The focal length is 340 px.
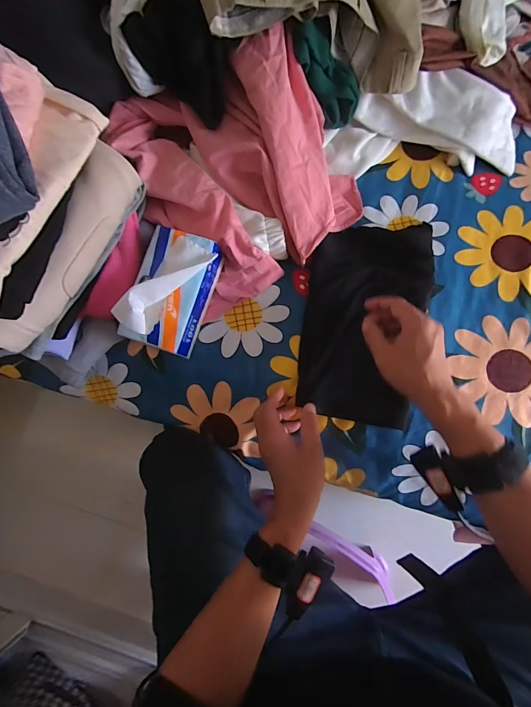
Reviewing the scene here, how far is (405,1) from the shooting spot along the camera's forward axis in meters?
0.44

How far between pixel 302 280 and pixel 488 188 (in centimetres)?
34.2

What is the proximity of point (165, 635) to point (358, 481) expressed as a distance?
31.8 centimetres

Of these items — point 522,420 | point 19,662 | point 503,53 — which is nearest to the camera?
point 522,420

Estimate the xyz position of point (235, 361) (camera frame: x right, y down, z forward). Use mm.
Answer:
(-43, 12, 492)

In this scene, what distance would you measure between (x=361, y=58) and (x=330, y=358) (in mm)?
427

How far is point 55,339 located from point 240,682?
42.5cm

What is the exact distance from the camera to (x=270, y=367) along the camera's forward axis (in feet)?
1.61

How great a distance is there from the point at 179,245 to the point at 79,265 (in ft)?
0.40

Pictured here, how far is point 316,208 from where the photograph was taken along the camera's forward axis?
1.577 feet

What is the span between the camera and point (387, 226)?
1.752 feet

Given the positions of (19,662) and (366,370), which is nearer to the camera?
(366,370)

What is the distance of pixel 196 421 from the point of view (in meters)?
0.52

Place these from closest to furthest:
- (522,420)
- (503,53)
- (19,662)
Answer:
(522,420) < (503,53) < (19,662)

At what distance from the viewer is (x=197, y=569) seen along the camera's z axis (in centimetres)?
44.6

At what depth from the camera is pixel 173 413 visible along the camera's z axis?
0.52 meters

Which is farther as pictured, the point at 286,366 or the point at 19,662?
the point at 19,662

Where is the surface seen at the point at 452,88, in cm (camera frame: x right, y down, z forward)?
(27.9, -39.6, 51.0)

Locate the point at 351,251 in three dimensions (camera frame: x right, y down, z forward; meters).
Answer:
(0.125, -0.147, 0.492)

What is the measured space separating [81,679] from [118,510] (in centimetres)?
39.2

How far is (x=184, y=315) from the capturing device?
440mm

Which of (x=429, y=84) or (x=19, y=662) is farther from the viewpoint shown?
(x=19, y=662)

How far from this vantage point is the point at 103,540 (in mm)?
1044
